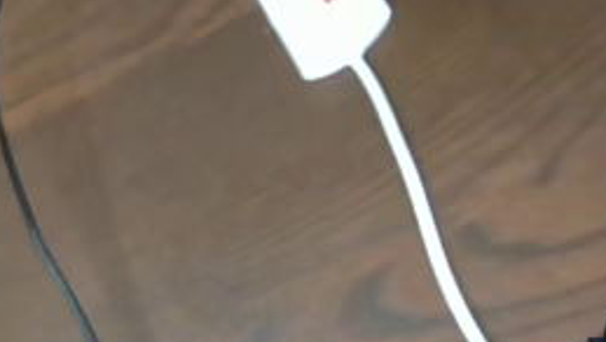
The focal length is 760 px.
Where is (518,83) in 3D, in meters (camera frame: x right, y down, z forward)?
(0.125, -0.053, 0.474)

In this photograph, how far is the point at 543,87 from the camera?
47.3cm

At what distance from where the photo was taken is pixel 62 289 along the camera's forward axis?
1.536ft

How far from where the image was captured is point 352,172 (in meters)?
0.47

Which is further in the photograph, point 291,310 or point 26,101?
point 26,101

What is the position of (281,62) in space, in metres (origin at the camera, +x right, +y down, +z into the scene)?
(-0.015, -0.070, 0.485)

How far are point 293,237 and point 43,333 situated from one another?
0.17 metres

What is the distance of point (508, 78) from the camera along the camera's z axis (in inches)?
18.70

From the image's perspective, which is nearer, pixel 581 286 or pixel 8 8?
pixel 581 286

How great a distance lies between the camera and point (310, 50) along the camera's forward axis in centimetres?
46.3

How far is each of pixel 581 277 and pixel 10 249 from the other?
0.34 metres

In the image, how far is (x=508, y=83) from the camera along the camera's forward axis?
47.4cm

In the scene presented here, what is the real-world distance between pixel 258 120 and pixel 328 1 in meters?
0.09

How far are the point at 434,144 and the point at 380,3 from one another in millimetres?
90

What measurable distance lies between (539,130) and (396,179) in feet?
0.28

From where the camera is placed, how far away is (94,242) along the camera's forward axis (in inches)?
18.63

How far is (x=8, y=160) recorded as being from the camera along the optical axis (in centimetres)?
48.5

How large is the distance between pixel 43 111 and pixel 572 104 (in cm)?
32.9

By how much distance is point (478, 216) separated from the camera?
1.517 ft

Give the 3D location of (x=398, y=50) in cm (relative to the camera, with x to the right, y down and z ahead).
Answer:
(5.8, -7.5, 48.2)
